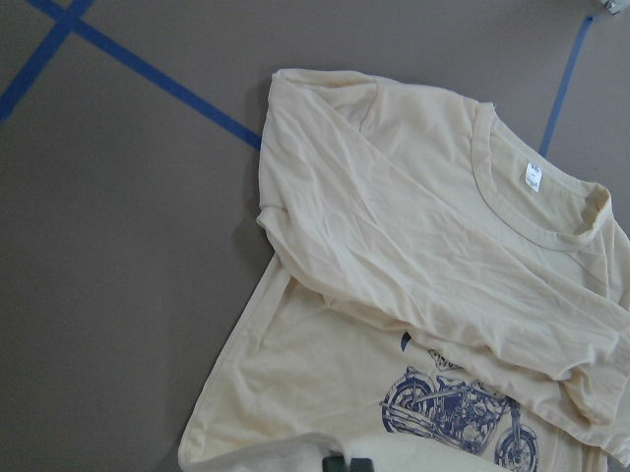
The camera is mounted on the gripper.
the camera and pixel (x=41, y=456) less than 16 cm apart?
Nope
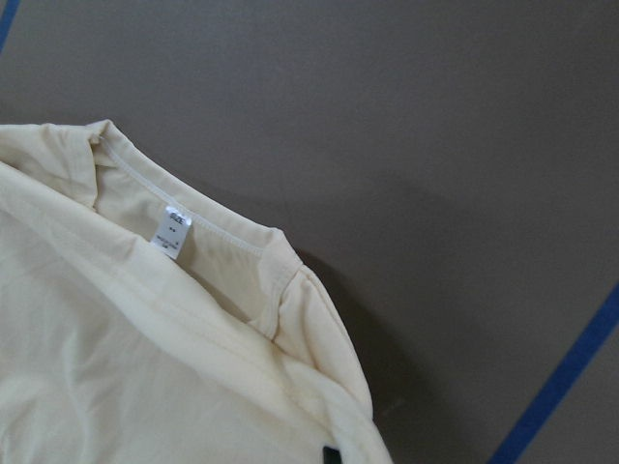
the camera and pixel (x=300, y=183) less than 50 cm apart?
Yep
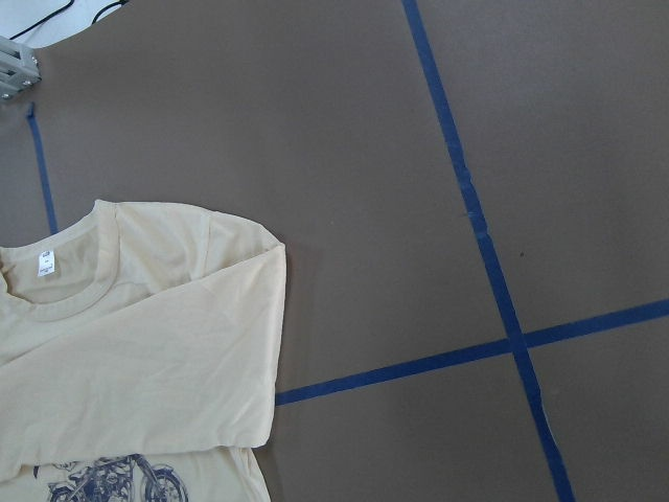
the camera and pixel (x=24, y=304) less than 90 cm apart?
Yep
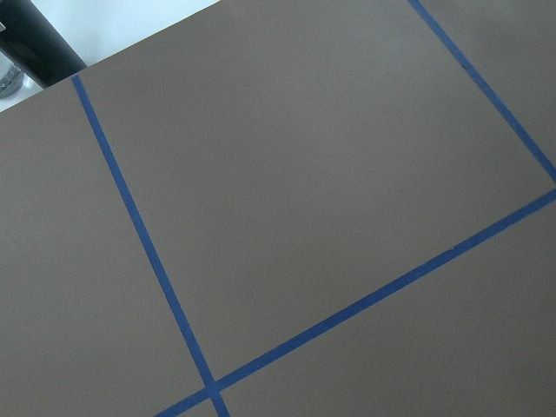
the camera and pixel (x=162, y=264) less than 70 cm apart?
Yep
